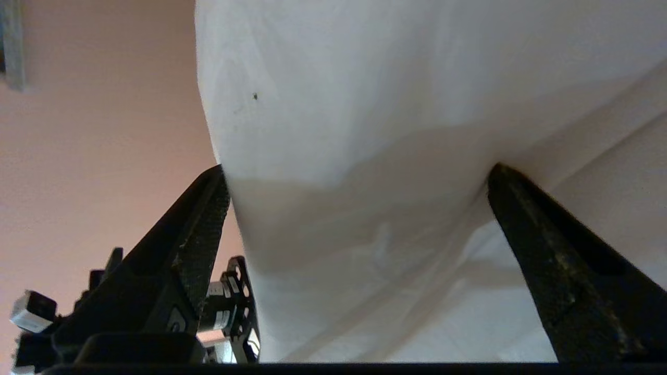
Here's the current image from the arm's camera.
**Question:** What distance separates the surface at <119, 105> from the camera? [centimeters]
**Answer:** 61.4 centimeters

